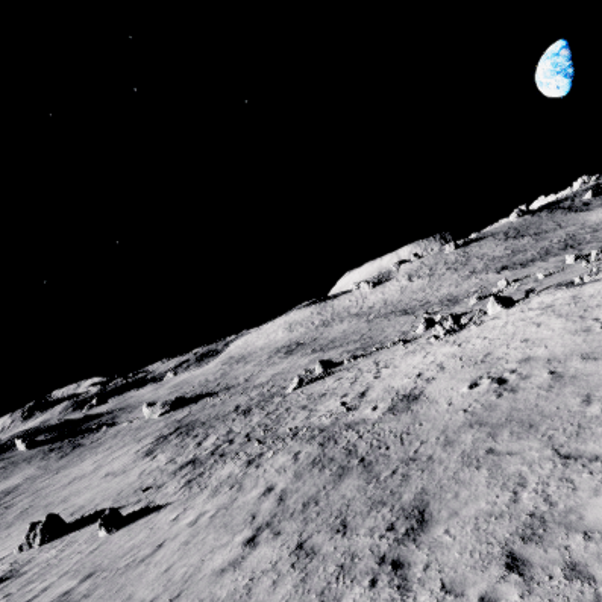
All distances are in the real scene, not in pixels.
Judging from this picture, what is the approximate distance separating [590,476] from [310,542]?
5.66m

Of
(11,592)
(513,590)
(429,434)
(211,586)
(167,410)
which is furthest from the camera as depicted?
(167,410)

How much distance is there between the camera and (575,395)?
1266 cm

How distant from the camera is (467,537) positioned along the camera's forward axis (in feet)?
27.8

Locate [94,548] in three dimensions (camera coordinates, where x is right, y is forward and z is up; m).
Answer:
(-7.88, 17.13, -9.52)

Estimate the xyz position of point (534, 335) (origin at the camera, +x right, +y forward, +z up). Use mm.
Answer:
(9211, 20277, -1602)

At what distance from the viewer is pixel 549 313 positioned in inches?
903

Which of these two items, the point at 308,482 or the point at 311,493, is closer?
the point at 311,493

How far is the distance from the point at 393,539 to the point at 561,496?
307cm

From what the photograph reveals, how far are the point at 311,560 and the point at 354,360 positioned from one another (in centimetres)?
3692

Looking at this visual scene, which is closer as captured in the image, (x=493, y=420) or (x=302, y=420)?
(x=493, y=420)

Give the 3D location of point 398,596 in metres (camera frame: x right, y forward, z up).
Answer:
(1.52, 7.55, -4.77)

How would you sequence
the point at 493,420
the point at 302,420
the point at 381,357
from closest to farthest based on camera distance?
1. the point at 493,420
2. the point at 302,420
3. the point at 381,357

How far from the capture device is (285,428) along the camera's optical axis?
25.1m

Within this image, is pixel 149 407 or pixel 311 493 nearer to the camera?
pixel 311 493

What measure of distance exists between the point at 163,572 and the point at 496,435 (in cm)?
929

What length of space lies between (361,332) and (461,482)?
6247 centimetres

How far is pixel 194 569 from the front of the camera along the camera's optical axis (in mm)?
11452

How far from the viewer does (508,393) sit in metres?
14.9

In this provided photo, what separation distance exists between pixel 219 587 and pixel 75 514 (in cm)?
2012

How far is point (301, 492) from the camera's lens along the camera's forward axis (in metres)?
14.0

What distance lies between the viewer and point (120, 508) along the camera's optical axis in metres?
22.4

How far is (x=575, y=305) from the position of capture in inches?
860
